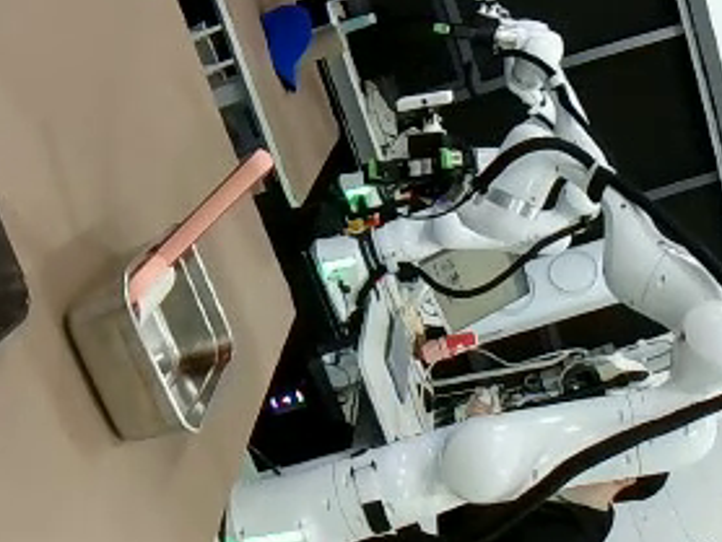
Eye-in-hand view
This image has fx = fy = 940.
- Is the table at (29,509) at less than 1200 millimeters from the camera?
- Yep
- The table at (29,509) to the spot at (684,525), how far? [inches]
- Approximately 149.2 inches.
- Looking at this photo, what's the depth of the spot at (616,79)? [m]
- Roughly 4.630 meters.
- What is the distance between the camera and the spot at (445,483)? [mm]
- 1129 millimeters or so.
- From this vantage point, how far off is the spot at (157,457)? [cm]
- It's roughly 70.4 centimeters from the lens.
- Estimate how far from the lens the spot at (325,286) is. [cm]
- That's 225.3 centimeters.
